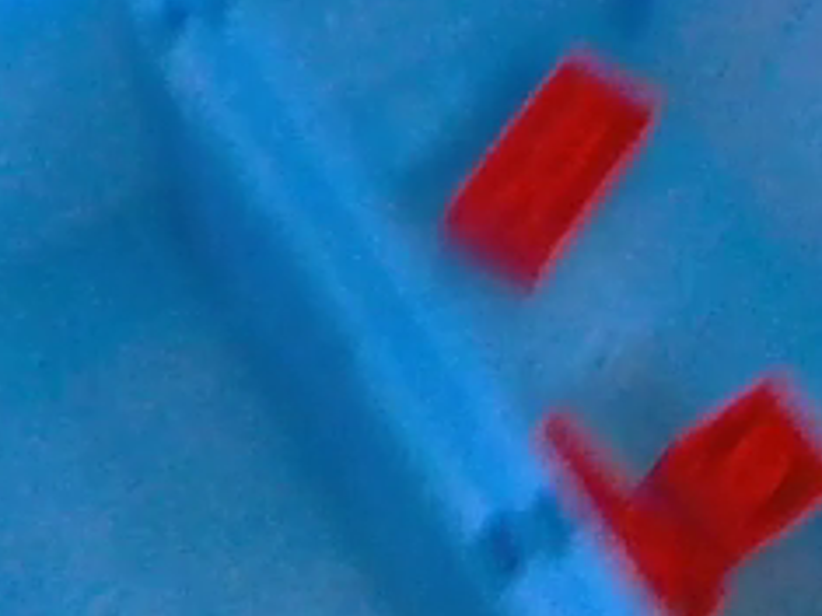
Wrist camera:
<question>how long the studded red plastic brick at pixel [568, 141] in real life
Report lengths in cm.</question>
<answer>I'd say 6.7 cm.</answer>
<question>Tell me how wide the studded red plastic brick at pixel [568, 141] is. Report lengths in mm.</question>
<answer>Roughly 32 mm.</answer>
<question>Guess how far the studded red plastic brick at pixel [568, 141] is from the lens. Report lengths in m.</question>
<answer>The camera is 0.391 m from the studded red plastic brick at pixel [568, 141].</answer>
